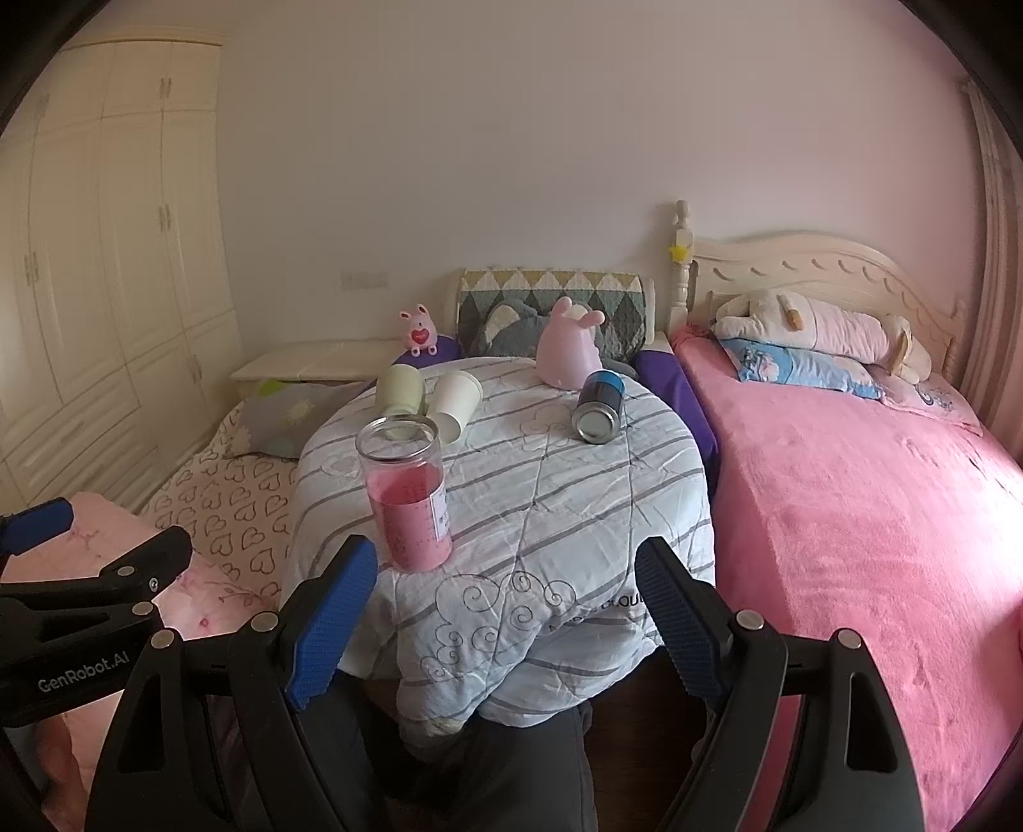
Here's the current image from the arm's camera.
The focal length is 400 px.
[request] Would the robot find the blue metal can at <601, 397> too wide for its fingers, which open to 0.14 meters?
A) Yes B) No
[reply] B
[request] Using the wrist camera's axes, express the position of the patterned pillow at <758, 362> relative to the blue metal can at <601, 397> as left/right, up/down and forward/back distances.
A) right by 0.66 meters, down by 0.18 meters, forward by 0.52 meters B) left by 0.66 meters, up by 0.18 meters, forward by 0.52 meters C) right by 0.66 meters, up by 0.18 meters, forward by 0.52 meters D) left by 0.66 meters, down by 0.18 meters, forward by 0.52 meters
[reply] C
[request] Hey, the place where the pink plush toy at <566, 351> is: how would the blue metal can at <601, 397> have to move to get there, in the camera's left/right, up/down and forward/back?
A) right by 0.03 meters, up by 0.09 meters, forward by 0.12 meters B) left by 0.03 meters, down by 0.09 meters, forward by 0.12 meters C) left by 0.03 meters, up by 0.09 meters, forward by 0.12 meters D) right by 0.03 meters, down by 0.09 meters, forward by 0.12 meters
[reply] C
